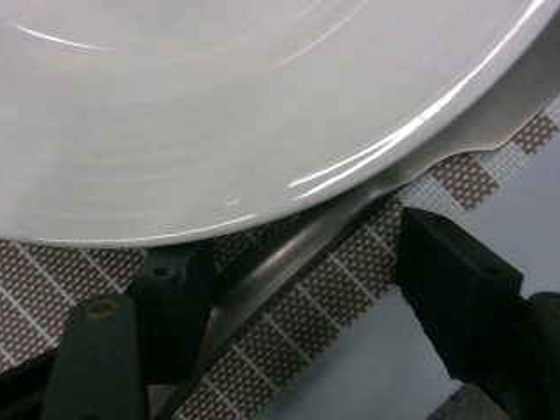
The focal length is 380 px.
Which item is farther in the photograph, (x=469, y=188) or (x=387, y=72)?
(x=469, y=188)

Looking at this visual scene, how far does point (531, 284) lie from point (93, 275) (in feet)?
0.419

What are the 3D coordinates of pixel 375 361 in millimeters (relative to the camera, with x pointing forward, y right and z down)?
(112, 28, 45)

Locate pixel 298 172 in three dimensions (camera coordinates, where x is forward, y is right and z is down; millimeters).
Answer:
(75, 4, -7)

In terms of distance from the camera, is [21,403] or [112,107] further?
[112,107]

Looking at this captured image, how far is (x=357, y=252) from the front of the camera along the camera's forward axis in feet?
0.364

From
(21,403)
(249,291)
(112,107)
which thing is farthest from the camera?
(249,291)

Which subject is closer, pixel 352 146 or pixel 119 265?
pixel 352 146

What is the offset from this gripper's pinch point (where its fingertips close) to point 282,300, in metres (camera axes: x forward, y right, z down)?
(-0.001, -0.008, 0.019)

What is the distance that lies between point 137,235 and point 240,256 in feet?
0.130

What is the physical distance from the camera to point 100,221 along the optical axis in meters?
0.076

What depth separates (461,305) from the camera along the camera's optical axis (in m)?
0.070

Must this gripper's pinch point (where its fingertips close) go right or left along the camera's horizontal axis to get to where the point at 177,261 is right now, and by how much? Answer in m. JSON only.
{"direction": "left", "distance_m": 0.028}

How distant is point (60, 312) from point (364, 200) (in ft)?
0.310

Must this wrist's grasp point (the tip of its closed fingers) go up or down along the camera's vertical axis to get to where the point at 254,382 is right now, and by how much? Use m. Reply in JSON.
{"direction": "down", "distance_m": 0.044}

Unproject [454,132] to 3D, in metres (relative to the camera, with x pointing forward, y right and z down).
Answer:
(0.107, 0.049, -0.022)

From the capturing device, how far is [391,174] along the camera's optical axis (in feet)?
0.352

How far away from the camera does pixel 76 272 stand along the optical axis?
0.111 m

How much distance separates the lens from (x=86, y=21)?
0.098 meters

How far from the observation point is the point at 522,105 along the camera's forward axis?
10.7 centimetres

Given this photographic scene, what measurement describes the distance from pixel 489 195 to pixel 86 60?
115mm

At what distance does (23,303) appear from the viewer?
0.111 m

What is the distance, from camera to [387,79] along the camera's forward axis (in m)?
0.078

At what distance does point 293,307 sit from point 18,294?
8.1cm

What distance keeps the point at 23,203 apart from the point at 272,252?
61 mm

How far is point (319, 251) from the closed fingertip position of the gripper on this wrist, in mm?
7

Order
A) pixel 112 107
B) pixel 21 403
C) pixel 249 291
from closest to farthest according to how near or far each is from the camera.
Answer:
pixel 21 403 → pixel 112 107 → pixel 249 291
